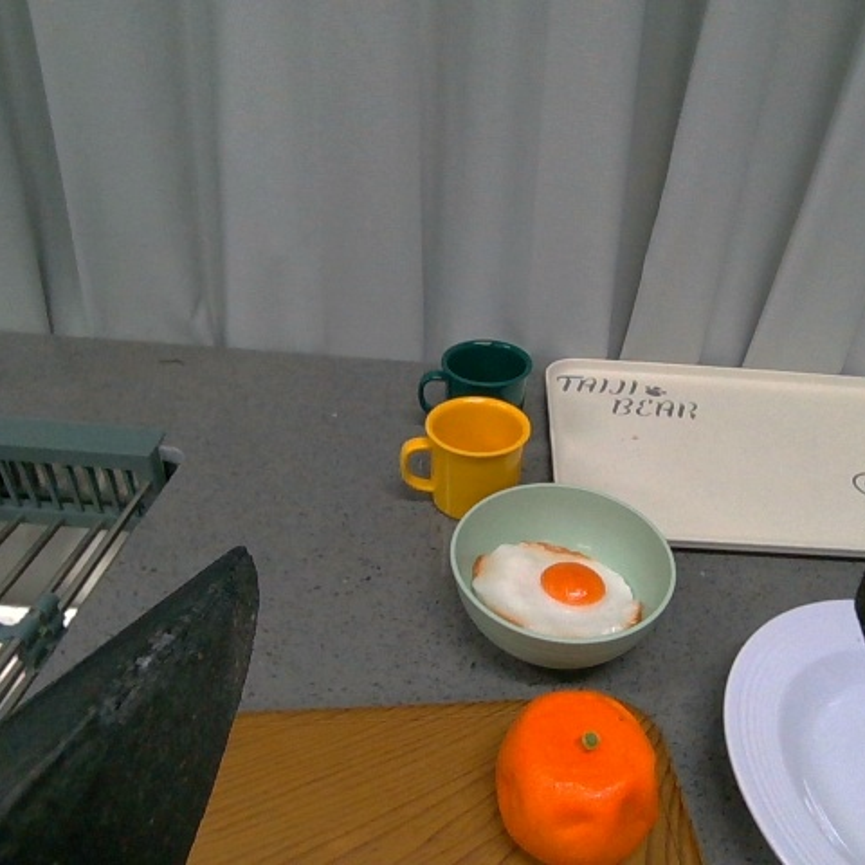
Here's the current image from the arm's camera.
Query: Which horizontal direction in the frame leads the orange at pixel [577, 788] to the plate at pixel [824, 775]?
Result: right
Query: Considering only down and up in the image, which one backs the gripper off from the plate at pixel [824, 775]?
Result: up
